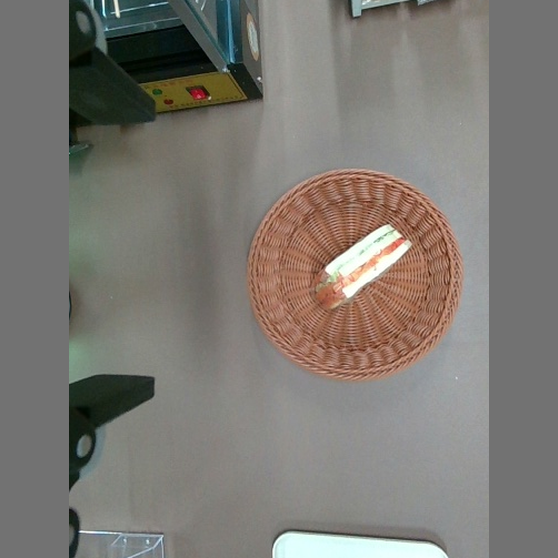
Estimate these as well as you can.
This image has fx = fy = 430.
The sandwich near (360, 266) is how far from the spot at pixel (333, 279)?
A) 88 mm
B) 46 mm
B)
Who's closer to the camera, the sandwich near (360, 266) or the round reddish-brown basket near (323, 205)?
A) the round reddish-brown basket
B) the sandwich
B)
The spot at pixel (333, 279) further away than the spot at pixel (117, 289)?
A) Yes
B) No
B)
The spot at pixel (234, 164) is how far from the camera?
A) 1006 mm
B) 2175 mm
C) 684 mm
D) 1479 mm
C)
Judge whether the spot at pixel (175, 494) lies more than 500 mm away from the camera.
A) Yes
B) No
A)
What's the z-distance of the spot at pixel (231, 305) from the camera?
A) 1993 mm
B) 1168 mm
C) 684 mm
C)
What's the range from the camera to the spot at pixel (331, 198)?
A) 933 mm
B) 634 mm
B)
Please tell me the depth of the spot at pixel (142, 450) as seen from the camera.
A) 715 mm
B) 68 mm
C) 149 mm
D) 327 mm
A)
